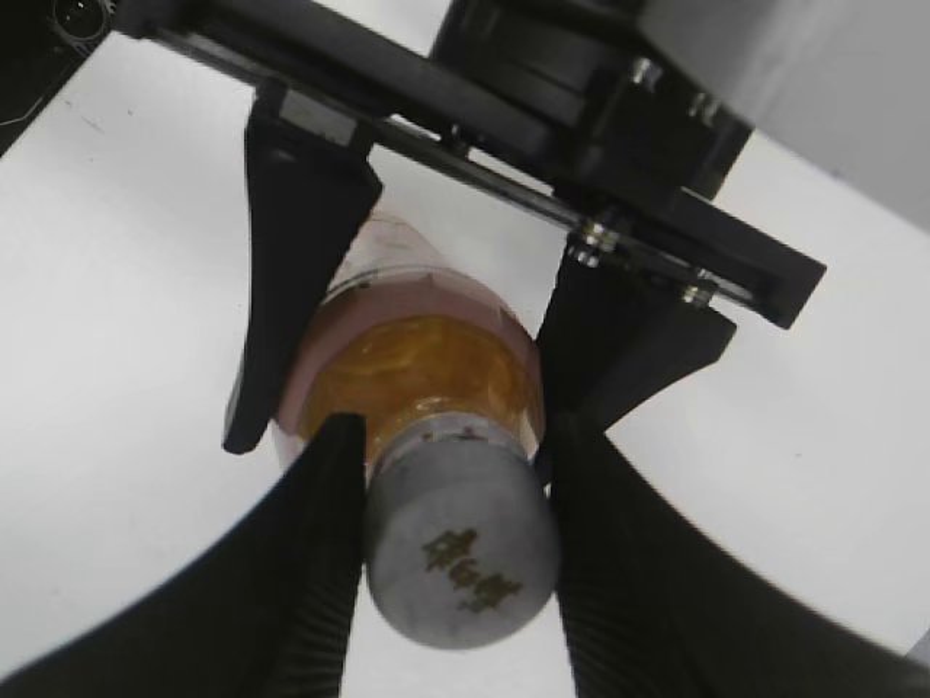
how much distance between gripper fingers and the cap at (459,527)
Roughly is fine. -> around 19 mm
